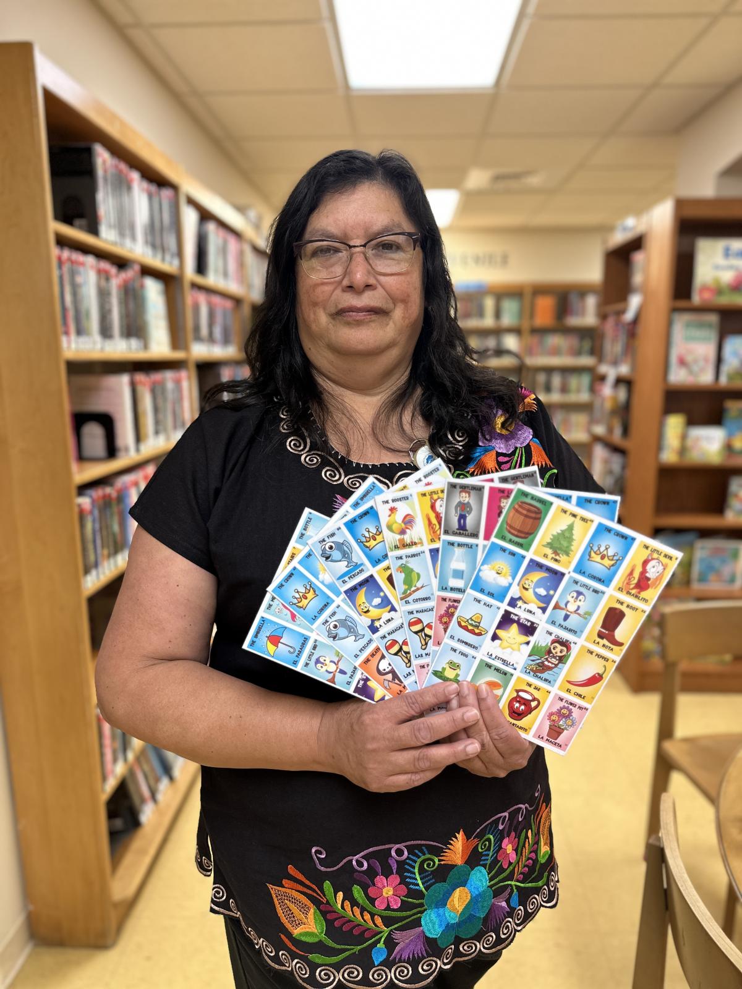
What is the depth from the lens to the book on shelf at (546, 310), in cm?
759.4
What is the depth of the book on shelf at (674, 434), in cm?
356.8
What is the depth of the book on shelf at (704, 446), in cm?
356.2
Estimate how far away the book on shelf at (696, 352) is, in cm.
349.4
